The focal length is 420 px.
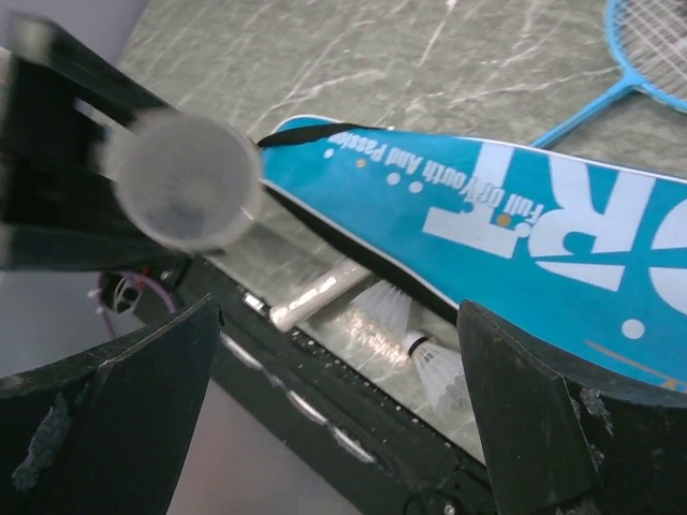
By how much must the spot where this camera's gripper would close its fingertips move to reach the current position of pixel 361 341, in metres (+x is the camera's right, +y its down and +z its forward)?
(0.015, 0.076, 0.314)

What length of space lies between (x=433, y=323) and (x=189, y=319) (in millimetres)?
345

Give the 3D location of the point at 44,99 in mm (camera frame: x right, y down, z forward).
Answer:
(-152, -77, 206)

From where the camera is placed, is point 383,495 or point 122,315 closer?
point 383,495

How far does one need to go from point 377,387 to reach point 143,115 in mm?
340

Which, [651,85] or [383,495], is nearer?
[651,85]

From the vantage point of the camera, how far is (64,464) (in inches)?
2.75

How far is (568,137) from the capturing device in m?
0.41

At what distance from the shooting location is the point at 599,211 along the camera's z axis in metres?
0.36

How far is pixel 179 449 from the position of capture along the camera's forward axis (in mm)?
115

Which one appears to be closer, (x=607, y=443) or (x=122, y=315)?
(x=607, y=443)

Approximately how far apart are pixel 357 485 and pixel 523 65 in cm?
47.2

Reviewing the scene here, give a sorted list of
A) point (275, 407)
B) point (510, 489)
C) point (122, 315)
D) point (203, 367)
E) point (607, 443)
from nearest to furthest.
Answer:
point (607, 443), point (510, 489), point (203, 367), point (275, 407), point (122, 315)

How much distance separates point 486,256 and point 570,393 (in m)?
0.32

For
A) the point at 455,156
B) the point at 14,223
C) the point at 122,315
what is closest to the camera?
the point at 14,223

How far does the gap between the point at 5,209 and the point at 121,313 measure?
43.7 centimetres

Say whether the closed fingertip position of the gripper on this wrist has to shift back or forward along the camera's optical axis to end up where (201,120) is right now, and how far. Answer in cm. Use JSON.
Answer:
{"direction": "forward", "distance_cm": 5.6}

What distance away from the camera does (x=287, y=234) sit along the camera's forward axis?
520mm

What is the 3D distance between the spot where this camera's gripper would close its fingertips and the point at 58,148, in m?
0.18

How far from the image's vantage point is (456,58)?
467 mm

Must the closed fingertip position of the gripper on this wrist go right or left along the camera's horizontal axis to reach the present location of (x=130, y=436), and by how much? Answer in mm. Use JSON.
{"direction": "left", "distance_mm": 42}

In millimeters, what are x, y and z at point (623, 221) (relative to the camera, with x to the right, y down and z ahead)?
(229, -29, 353)

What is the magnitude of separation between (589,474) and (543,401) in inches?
0.65

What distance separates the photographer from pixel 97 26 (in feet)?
2.24

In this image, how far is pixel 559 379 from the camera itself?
7.8cm

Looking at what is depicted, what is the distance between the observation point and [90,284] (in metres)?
0.64

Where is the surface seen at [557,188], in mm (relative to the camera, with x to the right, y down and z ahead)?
(181, -59, 369)
